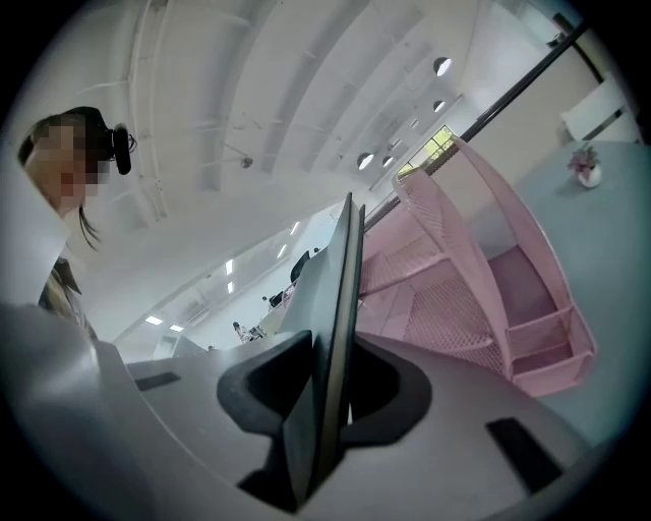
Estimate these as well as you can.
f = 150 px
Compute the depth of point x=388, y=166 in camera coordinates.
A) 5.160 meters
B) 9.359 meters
A
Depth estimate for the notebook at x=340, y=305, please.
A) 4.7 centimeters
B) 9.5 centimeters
B
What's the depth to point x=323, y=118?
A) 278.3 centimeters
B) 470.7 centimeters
A
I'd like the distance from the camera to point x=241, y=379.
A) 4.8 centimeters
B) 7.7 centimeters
A
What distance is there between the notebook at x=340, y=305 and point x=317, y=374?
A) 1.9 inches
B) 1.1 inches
A
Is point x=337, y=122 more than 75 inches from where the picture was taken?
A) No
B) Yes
B
